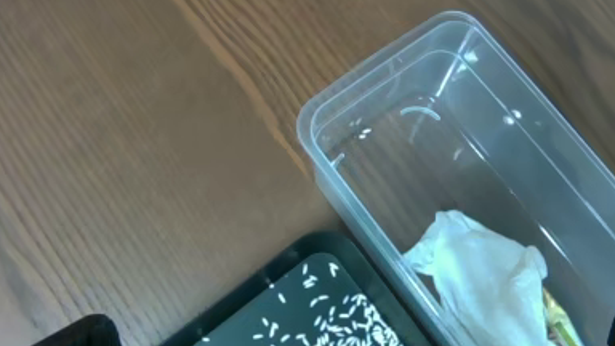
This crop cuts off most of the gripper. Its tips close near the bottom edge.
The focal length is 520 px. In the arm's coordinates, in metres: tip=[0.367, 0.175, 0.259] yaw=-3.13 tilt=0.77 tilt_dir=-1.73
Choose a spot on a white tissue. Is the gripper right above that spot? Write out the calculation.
White tissue: pixel (486, 269)
Where the gripper would land: (297, 320)
Error right in the image ≈ 0.126 m
Error up in the image ≈ 0.035 m
Image right, in the arm's axes = (cos(yaw), sin(yaw)) = (cos(-3.13), sin(-3.13)) = (-1.000, -0.012)
Image up, in the arm's axes = (-sin(yaw), cos(yaw)) = (0.012, -1.000)
Move = error right * image right + error up * image up = 0.126 * (-1.000, -0.012) + 0.035 * (0.012, -1.000) = (-0.126, -0.037) m
Goal = tip + move = (0.367, 0.175) + (-0.126, -0.037) = (0.241, 0.138) m
Length of the move = sqrt((-0.126)^2 + (-0.037)^2) = 0.131 m
Lined up (within 0.02 m)? 0.131 >= 0.02, so no
